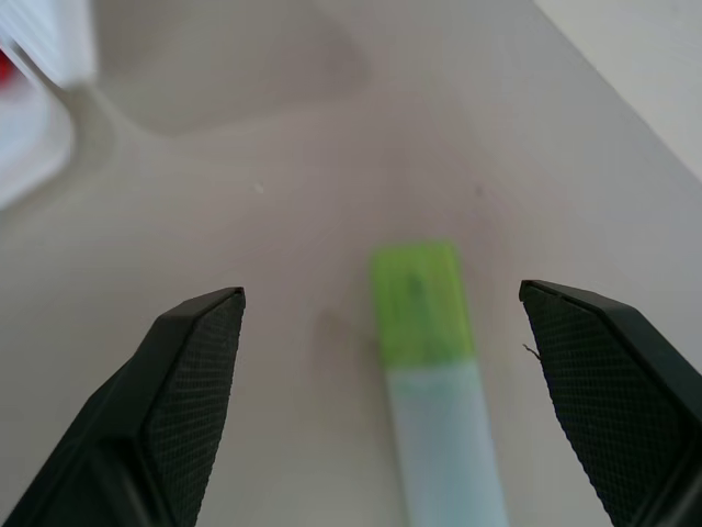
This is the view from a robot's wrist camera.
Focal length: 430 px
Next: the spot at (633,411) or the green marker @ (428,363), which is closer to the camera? spot at (633,411)
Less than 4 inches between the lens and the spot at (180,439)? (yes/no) yes
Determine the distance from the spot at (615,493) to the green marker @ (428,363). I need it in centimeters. 5.3
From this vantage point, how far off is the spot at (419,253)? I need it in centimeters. 12.4
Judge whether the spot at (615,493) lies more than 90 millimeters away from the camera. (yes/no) no
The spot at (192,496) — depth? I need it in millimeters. 70
